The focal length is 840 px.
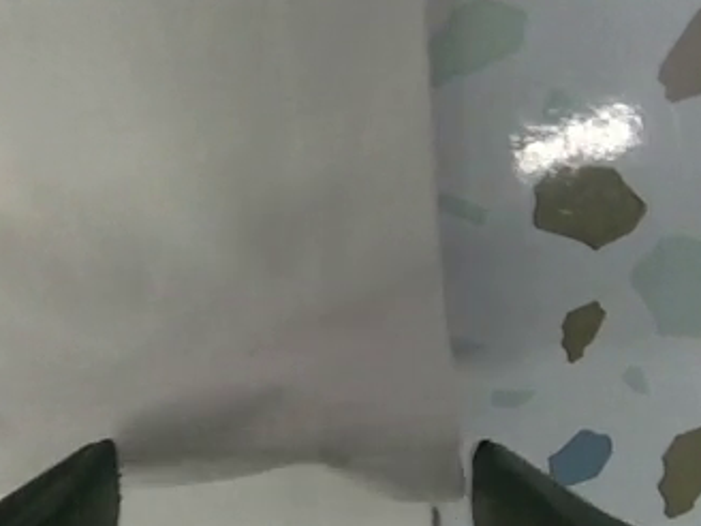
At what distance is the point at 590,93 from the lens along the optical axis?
0.157 meters

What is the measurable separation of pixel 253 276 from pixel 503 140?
54 millimetres

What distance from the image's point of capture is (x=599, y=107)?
15.8 cm

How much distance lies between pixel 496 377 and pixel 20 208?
4.04 inches

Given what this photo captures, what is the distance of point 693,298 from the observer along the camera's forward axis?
0.171 m

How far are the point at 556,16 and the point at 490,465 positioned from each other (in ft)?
0.255

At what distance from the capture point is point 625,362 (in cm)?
17.6

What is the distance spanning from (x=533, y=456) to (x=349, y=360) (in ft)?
0.154

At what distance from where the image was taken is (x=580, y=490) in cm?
18.7

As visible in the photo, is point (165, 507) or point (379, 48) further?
point (165, 507)

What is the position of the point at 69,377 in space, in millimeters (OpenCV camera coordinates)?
(-61, 25, 177)

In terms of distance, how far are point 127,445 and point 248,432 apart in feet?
0.092

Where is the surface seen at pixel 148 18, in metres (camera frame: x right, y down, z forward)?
(-0.036, -0.043, 0.152)

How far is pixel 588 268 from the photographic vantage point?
16.9 centimetres

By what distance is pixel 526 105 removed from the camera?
6.20 inches

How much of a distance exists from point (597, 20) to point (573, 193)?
31 mm

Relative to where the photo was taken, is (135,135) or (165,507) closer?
(135,135)

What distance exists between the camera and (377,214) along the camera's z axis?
0.165m

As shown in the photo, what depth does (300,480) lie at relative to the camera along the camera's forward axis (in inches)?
7.33

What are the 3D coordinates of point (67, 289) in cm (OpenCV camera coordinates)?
(-5.8, 0.6, 17.0)
